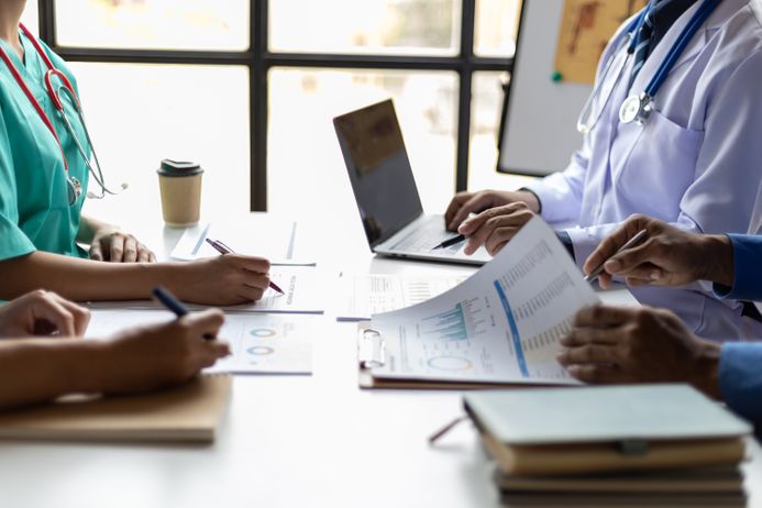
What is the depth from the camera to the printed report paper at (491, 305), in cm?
125.4
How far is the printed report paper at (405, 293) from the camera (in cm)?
157.5
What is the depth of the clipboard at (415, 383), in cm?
116.7
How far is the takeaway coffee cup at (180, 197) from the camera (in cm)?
199.8
